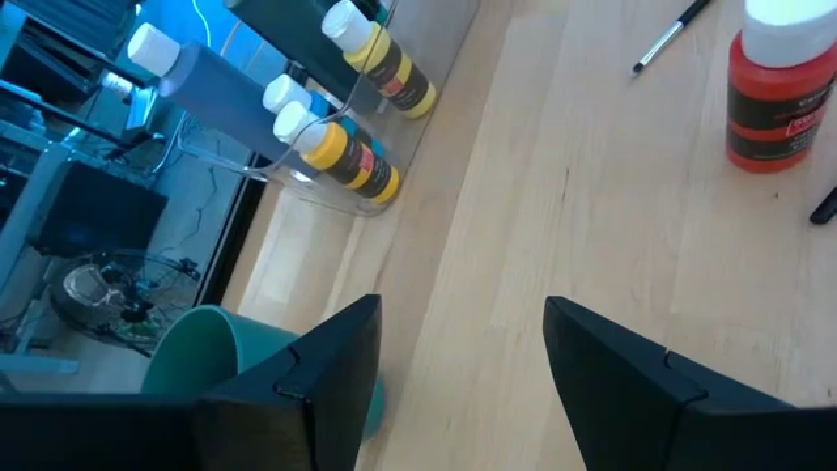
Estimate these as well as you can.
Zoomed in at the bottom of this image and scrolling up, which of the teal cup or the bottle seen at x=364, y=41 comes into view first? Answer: the teal cup
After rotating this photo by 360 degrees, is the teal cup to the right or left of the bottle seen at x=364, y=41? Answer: left
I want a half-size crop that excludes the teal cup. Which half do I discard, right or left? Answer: left
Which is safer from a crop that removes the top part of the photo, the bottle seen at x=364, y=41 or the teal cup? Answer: the teal cup
